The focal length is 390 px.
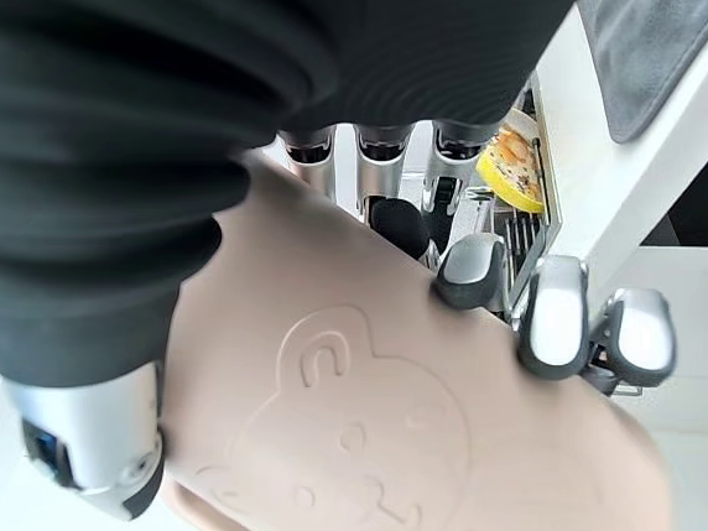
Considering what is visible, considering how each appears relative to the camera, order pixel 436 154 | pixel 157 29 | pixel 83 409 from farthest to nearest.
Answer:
1. pixel 436 154
2. pixel 83 409
3. pixel 157 29

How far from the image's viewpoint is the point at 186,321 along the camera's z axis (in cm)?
8.7

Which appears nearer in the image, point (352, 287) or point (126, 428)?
point (126, 428)

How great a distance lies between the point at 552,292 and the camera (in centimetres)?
12.1

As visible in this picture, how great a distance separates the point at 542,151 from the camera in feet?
1.912

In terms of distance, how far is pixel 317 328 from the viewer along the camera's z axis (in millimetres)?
97

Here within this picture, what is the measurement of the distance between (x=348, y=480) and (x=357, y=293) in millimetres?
49

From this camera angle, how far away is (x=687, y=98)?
0.264 meters

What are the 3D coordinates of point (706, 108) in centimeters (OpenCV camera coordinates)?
(22.1, -9.9, 25.9)

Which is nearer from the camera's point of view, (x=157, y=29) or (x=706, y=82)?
(x=157, y=29)

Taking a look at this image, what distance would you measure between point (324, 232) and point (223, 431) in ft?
0.183

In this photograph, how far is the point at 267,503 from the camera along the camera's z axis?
9.5 centimetres

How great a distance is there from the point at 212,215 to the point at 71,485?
0.063 meters

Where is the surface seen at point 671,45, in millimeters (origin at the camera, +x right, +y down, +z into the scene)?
(217, -150, 283)

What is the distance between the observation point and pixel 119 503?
0.260ft

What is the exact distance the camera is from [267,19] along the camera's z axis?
0.158 feet

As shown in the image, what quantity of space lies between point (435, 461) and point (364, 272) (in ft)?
0.182

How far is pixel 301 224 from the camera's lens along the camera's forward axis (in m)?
0.099

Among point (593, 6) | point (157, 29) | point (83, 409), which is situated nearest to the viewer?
point (157, 29)

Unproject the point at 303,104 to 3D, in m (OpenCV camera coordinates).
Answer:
(-0.008, -0.027, 0.067)

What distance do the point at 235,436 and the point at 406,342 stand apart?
49 mm

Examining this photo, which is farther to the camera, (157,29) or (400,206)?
(400,206)
